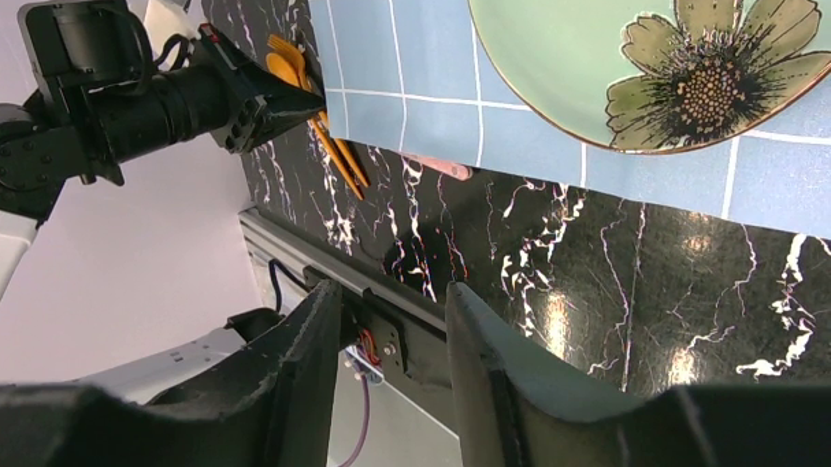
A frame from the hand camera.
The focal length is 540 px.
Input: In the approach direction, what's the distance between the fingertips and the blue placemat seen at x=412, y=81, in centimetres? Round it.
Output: In the pointing direction, the distance still to close between the jaws and the blue placemat seen at x=412, y=81 is 27 cm.
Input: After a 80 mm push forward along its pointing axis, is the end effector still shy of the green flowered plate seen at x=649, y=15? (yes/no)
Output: yes
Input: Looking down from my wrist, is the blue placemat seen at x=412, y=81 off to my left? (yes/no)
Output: no
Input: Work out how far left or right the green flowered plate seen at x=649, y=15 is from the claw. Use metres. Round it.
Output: The left/right displacement of the green flowered plate seen at x=649, y=15 relative to the tool tip is 0.12 m to the right.
